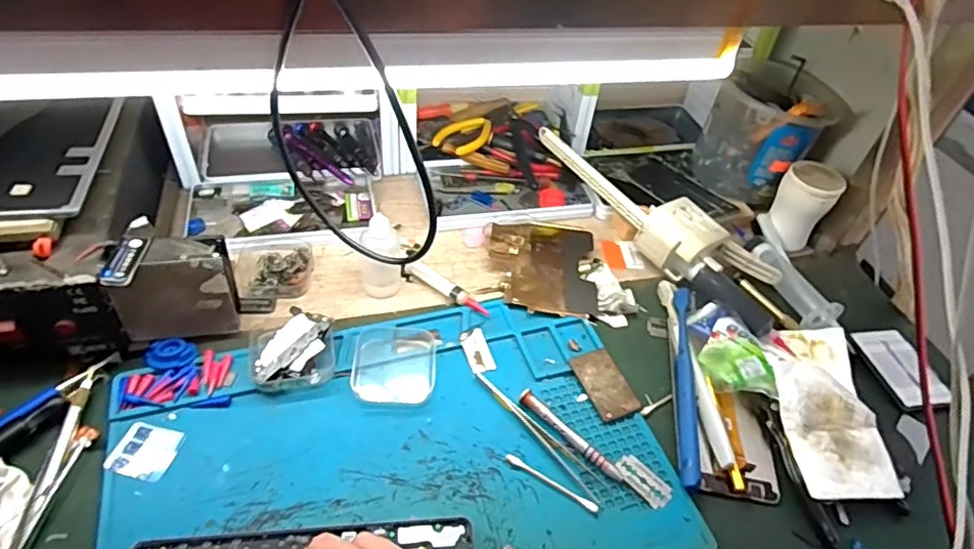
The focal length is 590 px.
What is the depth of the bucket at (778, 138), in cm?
64.4
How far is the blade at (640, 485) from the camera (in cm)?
42.5
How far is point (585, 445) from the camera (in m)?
0.430
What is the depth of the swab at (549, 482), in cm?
41.4
